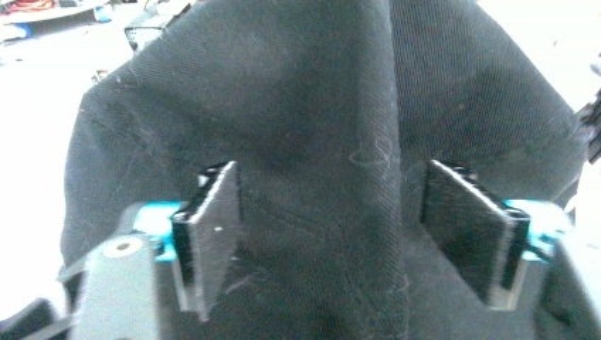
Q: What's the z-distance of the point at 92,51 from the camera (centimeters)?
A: 186.2
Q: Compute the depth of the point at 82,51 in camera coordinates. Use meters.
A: 1.858
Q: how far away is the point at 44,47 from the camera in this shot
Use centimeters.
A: 190.0
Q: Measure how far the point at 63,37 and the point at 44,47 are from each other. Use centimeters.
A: 15.0
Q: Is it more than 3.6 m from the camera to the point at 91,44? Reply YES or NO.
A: NO
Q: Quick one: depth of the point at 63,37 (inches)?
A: 78.8
